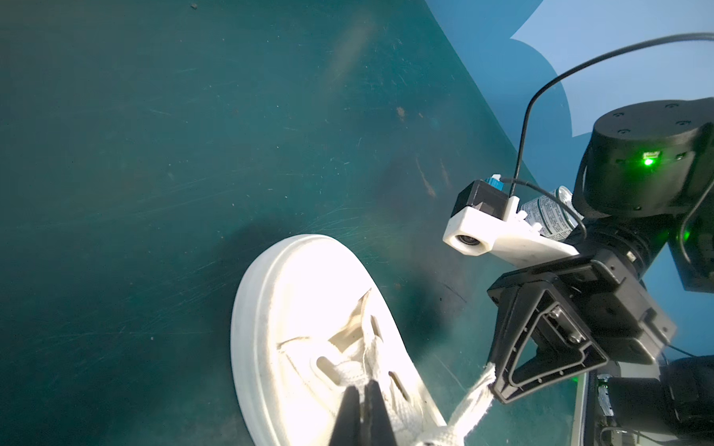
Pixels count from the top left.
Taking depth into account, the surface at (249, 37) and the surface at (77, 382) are 26 cm apart.
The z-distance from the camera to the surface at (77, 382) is 12 cm.
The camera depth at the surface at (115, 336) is 13 cm.
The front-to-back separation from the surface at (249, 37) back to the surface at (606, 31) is 17 cm.
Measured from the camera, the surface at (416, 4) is 48 cm away.
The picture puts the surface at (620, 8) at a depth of 40 cm.
